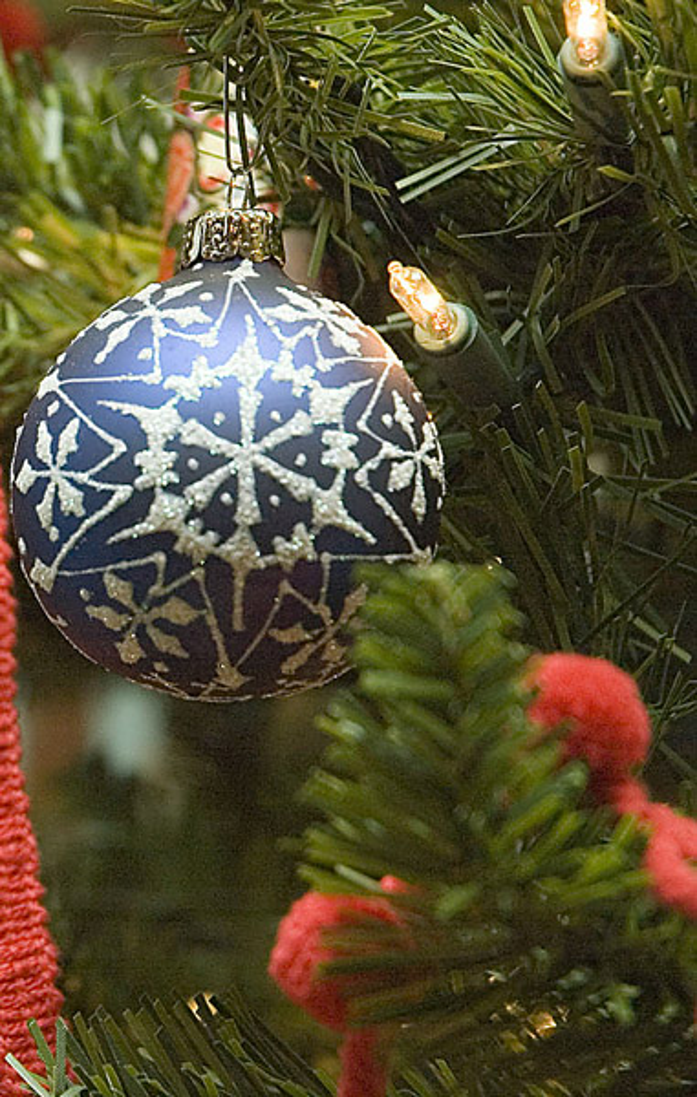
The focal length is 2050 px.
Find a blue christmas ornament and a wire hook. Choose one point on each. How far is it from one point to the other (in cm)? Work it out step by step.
Blue christmas ornament: pixel (222, 478), depth ≈ 29.4 cm
Wire hook: pixel (242, 138), depth ≈ 31.3 cm
Gap across the image ≈ 5.3 cm
Depth gap = 31.3 - 29.4 = 1.9 cm
Distance = √(gap across the image² + depth gap²) = √(5.3² + 1.9²) = 5.6 cm
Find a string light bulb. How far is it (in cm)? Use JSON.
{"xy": [452, 340], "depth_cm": 31.7}
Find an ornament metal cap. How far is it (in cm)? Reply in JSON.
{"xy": [233, 236], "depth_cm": 32.3}
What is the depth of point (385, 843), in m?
0.235
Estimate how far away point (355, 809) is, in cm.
23.5
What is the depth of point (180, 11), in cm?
31.2
